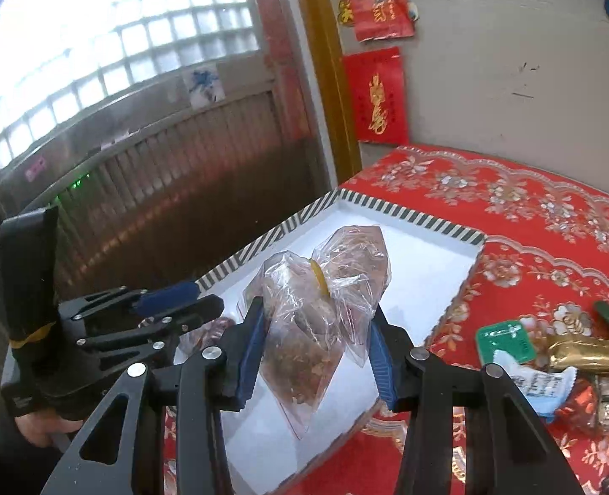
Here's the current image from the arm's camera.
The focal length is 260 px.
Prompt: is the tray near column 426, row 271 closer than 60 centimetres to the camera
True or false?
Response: True.

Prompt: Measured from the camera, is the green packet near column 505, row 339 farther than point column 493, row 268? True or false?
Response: False.

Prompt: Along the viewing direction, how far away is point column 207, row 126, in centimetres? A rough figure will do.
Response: 46 centimetres.

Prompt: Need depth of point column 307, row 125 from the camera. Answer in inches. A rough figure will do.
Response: 25 inches.

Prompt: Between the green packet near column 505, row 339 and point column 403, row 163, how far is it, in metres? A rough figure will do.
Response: 0.42 metres.

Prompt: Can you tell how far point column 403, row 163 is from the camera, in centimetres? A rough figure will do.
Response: 49 centimetres.

